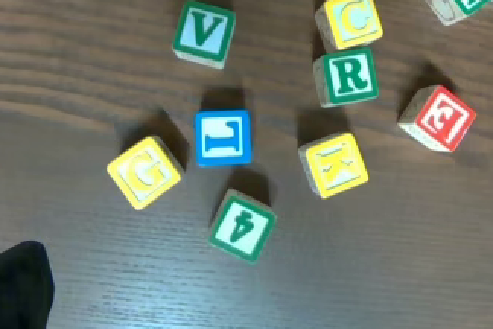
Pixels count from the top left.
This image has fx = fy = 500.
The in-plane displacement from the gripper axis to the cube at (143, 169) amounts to 3.1 in left and 3.3 in down.
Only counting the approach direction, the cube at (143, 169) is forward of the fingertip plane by 6.1 in.
